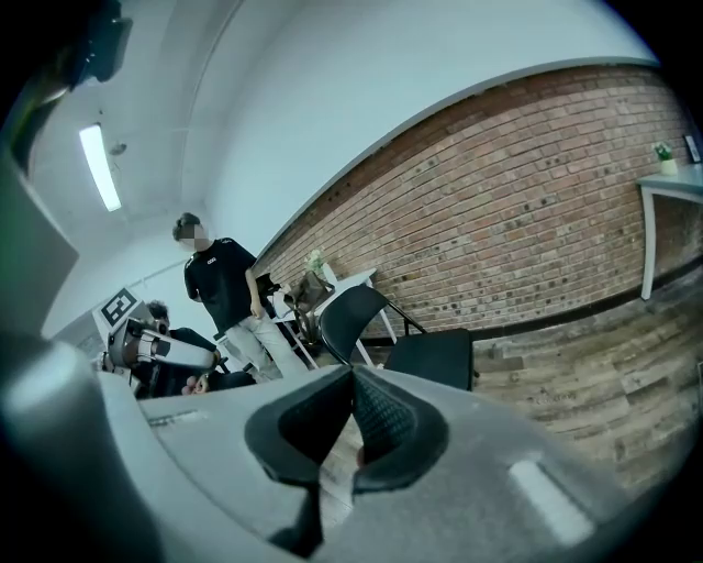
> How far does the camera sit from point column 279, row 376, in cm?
I'd say 115.1 centimetres.
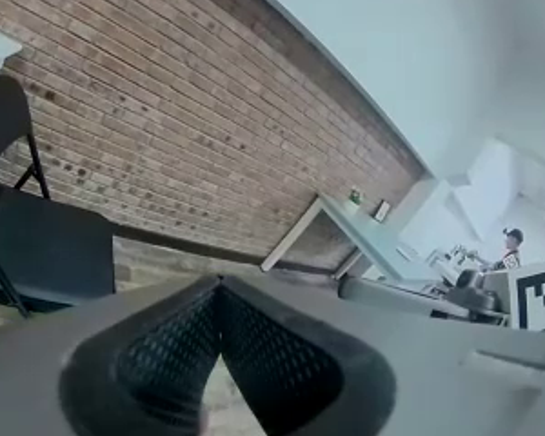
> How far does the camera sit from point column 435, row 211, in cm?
I'd say 296.6 centimetres.
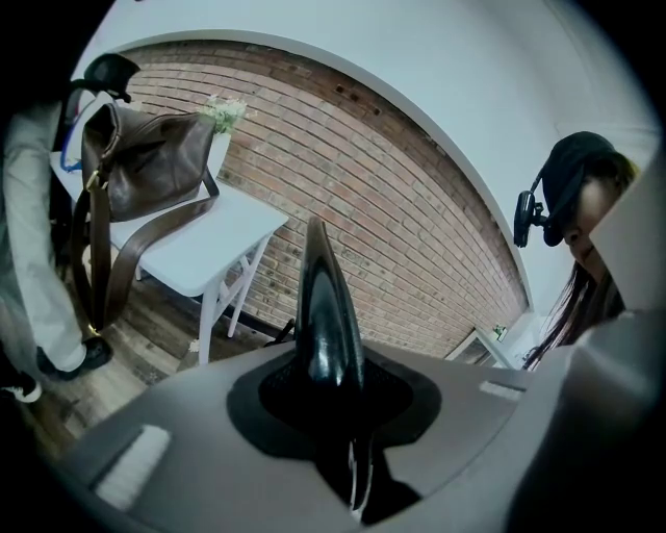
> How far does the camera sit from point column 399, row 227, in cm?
I'd say 74.3 centimetres.
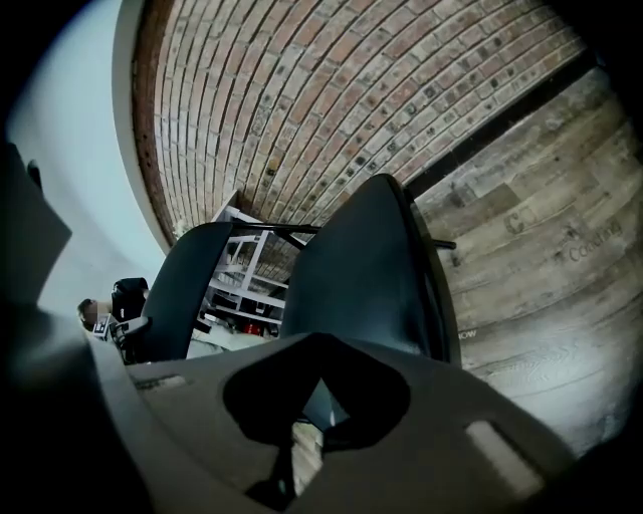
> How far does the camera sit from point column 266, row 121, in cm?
I'd say 42.7 centimetres.
